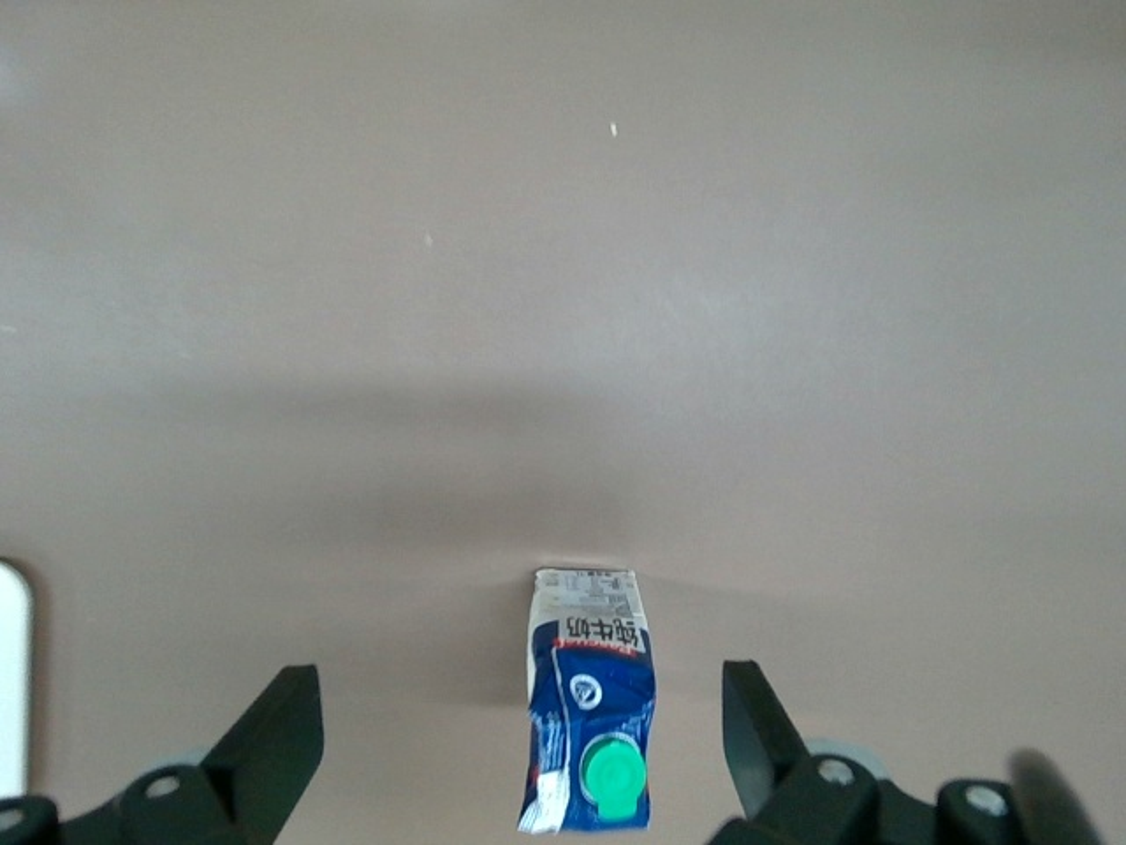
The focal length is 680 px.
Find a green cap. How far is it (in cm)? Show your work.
Location: (611, 761)
Edge pixels: (581, 779), (644, 779)
Size in the image = 644 - 581 = 63 px
Actual size: about 3.2 cm
Depth = focal length * actual size / size in the image = 680 * 3.2 / 63 = 34.5 cm
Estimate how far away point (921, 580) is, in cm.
51.3
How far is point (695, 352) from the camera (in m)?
0.500
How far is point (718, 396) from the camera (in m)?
0.503
